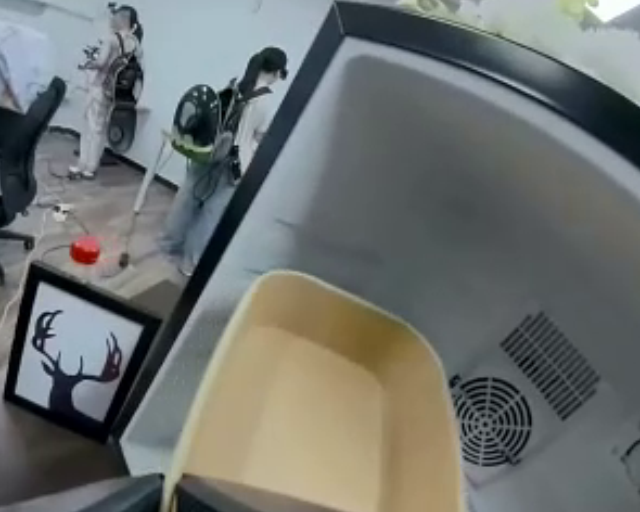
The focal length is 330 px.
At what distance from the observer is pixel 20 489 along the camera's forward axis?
0.189m

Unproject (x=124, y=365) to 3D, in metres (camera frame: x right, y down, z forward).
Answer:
(-0.204, 0.117, 0.295)

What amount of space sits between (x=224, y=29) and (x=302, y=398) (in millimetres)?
3735

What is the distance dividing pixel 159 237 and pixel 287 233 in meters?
2.473

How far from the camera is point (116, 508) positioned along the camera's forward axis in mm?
58

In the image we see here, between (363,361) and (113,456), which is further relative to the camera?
(113,456)

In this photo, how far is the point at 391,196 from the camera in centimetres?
26.7

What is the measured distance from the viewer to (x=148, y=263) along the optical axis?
6.681ft

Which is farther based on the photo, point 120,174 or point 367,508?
point 120,174

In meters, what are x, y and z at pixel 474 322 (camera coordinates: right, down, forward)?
(0.147, 0.056, 0.321)

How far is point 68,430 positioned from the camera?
28.4cm

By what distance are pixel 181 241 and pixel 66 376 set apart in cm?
213.7

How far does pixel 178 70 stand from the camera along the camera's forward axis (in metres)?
3.064

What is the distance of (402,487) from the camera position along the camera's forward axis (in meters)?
0.155

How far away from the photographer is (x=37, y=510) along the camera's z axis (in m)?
0.044

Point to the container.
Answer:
(335,413)

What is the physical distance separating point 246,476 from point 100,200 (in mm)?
2890

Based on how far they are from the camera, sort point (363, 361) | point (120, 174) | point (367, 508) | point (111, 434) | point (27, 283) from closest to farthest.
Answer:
point (367, 508), point (363, 361), point (27, 283), point (111, 434), point (120, 174)
